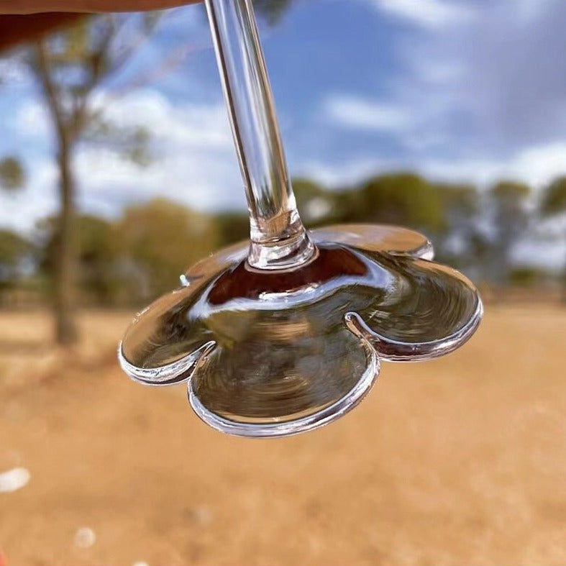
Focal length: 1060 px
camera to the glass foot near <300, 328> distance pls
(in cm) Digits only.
21.5
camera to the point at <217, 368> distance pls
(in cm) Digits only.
21.5
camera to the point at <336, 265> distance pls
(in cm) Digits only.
21.9
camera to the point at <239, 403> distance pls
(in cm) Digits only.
21.1
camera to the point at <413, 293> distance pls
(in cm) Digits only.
21.7
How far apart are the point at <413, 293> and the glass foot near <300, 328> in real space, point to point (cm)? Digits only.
2.4
